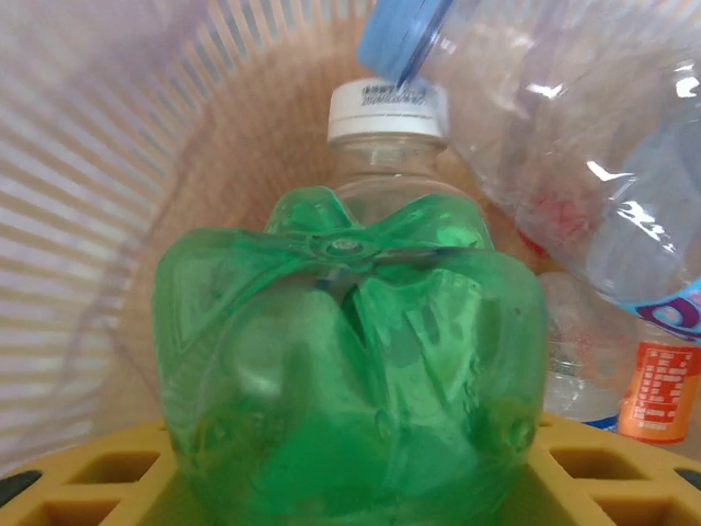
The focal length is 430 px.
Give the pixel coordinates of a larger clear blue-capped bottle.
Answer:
[570, 153]

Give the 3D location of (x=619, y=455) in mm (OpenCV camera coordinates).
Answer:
(43, 30, 67)

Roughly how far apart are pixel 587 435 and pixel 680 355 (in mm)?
124

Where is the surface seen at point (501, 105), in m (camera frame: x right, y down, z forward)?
(0.056, -0.056, 0.154)

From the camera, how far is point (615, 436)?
72mm

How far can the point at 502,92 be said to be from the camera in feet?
0.501

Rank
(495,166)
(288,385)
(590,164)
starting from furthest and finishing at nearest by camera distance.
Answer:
1. (495,166)
2. (590,164)
3. (288,385)

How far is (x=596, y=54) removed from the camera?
137 mm

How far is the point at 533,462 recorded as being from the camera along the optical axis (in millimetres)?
65

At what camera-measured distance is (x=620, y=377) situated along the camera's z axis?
0.165 m

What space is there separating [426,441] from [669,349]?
0.499 feet

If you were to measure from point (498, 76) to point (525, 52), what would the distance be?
0.011 m

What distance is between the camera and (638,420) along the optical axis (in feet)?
0.552

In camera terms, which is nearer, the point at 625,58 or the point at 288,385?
the point at 288,385

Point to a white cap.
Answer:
(385, 110)

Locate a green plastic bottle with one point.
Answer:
(351, 351)

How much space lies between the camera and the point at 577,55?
5.49 inches

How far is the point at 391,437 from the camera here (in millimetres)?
59

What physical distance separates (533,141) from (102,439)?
0.150 metres
